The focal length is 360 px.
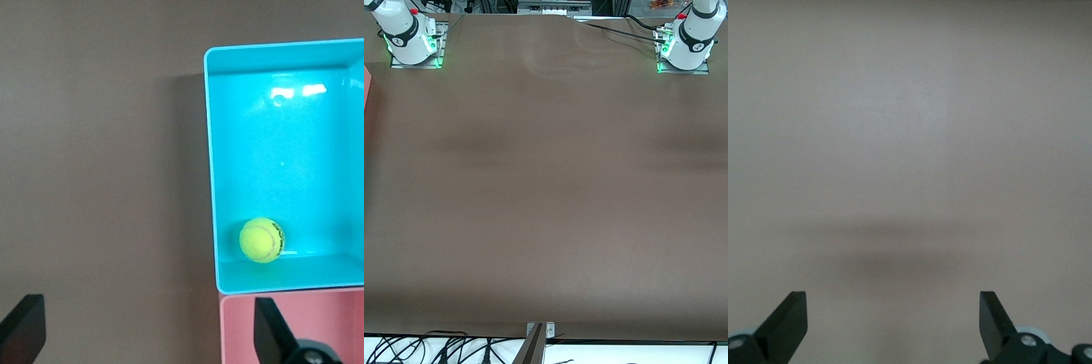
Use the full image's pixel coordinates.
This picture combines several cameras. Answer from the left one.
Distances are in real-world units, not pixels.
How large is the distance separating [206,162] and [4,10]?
38.6 cm

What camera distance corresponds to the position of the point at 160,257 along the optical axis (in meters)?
0.570

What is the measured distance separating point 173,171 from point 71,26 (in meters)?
0.270

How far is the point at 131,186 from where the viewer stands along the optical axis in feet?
1.832

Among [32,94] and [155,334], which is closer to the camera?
[32,94]

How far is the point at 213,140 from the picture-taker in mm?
557

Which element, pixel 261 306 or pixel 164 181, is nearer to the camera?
pixel 261 306

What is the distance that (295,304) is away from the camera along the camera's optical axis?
58.2cm

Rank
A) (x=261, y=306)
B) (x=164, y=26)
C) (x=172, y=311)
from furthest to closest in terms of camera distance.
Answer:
(x=172, y=311)
(x=164, y=26)
(x=261, y=306)

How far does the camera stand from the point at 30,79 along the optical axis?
54.0cm

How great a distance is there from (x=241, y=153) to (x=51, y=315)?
0.399 meters

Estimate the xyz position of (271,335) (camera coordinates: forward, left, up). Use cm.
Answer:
(12.1, -3.0, -5.2)

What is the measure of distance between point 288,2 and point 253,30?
0.226ft

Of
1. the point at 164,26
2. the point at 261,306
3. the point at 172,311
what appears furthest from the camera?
the point at 172,311

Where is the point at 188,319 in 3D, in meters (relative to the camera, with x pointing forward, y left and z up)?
(0.580, -0.009, -0.223)

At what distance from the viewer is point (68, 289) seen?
0.570 metres

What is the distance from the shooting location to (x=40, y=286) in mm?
568

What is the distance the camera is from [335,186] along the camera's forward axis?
56.8 cm

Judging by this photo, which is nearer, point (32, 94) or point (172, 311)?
point (32, 94)

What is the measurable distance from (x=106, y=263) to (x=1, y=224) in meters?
0.177

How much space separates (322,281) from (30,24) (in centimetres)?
56.5

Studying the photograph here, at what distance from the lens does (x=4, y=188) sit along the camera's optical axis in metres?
0.554

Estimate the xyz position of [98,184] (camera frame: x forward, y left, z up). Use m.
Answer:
(0.557, 0.131, -0.004)
